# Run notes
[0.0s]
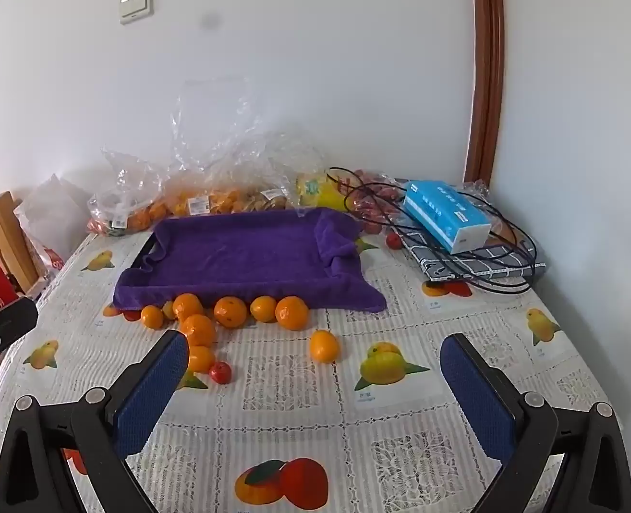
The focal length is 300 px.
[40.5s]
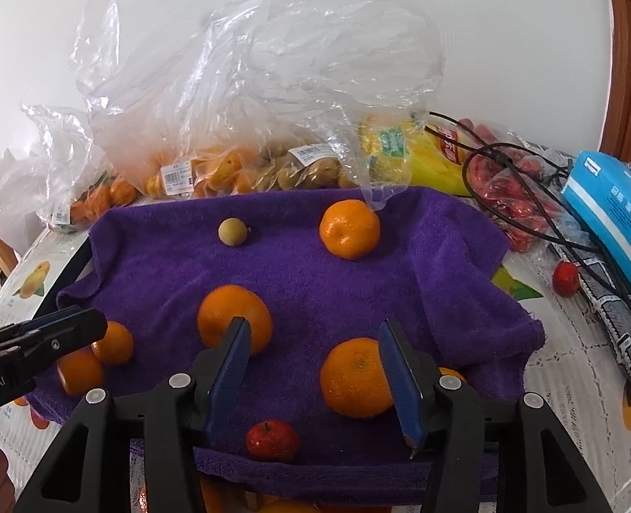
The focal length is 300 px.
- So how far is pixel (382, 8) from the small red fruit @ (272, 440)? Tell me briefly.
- About 237 mm.
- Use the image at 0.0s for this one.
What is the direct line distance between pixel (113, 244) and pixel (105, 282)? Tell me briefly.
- They're about 130 mm apart.
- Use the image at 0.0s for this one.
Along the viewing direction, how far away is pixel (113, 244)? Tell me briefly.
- About 526 mm from the camera.
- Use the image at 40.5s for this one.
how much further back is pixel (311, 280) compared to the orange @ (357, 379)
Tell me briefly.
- Pixel (311, 280) is 85 mm farther back.
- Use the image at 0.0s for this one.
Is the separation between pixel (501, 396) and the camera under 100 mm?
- yes
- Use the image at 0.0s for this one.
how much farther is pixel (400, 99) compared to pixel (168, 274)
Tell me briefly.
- Estimated 142 mm.
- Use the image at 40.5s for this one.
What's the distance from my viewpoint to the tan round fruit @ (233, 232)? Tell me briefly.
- 240 mm.
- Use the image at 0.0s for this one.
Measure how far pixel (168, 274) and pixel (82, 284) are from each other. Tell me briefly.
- The distance is about 196 mm.
